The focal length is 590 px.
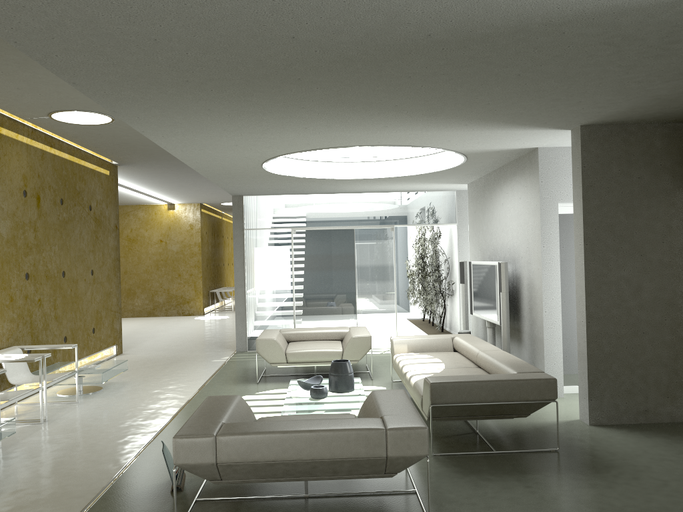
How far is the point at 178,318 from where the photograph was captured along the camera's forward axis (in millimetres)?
16680

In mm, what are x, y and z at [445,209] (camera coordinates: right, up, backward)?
(1812, 810, -10334)

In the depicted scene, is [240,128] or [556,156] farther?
[556,156]

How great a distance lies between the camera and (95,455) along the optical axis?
4872 millimetres

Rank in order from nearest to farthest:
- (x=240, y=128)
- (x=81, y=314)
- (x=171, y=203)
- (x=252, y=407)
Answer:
(x=240, y=128)
(x=252, y=407)
(x=81, y=314)
(x=171, y=203)

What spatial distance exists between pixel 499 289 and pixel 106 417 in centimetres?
463

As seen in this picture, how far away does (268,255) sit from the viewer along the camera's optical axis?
10242 mm

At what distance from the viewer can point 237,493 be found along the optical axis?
398 cm

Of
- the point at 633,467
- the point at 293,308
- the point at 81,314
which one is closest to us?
the point at 633,467

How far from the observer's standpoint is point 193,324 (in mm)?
14944

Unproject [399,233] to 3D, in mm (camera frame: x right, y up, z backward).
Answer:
(1624, 640, -16455)

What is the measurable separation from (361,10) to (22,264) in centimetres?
594

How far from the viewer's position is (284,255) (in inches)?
404

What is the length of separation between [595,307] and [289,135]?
3170 mm

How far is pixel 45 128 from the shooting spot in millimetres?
7427

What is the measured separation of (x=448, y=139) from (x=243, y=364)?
4899 millimetres

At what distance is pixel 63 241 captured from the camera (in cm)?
815

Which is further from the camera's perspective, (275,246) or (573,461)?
(275,246)

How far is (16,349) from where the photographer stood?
21.4 feet

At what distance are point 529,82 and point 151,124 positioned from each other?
294 centimetres

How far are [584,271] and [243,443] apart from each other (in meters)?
3.49

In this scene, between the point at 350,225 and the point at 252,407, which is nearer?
the point at 252,407

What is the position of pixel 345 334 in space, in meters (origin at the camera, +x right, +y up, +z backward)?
(0.05, -1.09, -8.25)
